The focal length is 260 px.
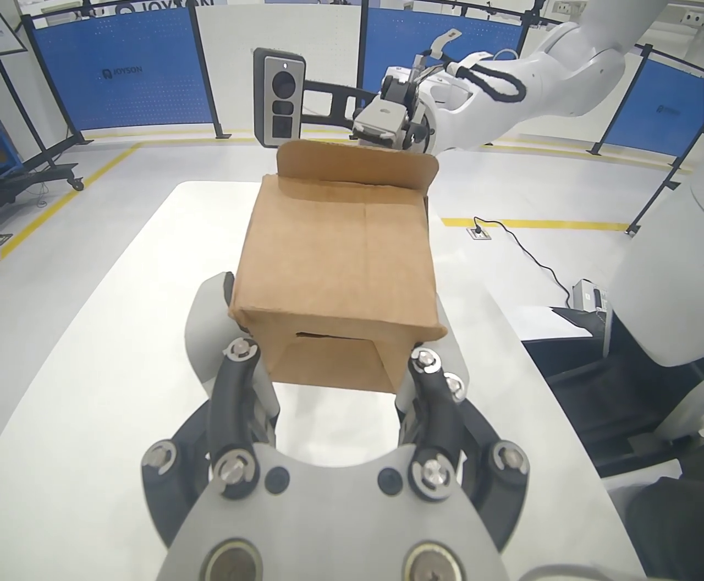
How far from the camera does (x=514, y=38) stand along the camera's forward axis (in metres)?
2.28

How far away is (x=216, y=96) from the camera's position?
2487mm

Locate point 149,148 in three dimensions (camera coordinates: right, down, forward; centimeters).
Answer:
(-185.9, -146.5, 250.3)

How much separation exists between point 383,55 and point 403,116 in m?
3.07

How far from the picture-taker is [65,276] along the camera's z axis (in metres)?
1.25

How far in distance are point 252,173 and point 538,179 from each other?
8.315 ft

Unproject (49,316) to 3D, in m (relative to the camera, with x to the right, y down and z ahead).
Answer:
(-1.274, 0.090, 1.081)

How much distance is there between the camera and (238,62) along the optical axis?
7.527 ft

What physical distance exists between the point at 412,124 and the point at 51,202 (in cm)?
270.6

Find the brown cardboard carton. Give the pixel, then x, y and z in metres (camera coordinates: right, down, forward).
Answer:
[339,259], at (0.001, -0.014, 0.104)

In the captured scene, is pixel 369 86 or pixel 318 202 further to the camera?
pixel 369 86

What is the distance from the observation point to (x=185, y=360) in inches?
11.82

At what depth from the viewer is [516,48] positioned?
233.3cm

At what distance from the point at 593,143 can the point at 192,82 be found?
4.57m

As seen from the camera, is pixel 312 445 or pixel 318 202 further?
pixel 312 445

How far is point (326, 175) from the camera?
0.12 meters

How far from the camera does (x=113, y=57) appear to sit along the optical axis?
2149 mm

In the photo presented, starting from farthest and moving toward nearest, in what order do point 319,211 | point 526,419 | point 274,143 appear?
point 526,419, point 274,143, point 319,211
